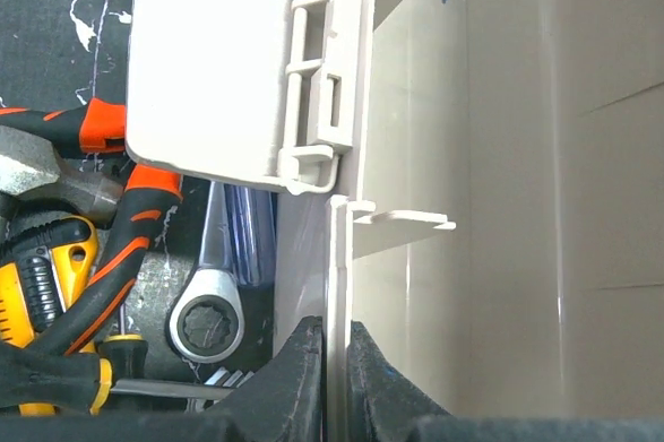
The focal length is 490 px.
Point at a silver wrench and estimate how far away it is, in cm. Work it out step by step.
Location: (205, 319)
Edge pixels: (205, 210), (205, 362)
Size in pixels = 362 - 210 = 152 px
Real size: about 6.7 cm
Distance = focal length * real size / size in pixels = 490 * 6.7 / 152 = 21.6 cm
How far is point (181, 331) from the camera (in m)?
0.206
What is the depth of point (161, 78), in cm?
11.9
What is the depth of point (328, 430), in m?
0.111
